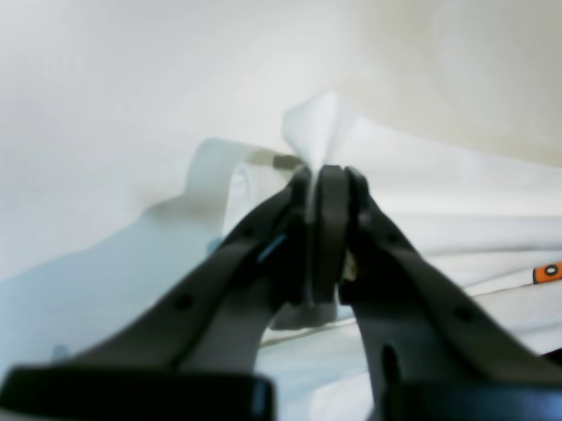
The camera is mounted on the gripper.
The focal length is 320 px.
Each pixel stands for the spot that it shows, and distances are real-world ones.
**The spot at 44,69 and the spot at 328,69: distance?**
distance from the spot at 44,69 to the spot at 328,69 is roughly 0.124m

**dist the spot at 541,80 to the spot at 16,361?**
The direct distance between the spot at 541,80 and the spot at 16,361 works out to 0.357m.

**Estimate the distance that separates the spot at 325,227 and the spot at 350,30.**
Between the spot at 325,227 and the spot at 350,30, the distance is 0.129m.

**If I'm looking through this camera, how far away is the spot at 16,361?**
From the lens, the spot at 16,361 is about 0.151m away.

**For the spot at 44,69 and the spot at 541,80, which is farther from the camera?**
Between the spot at 44,69 and the spot at 541,80, the object deeper in the scene is the spot at 541,80.

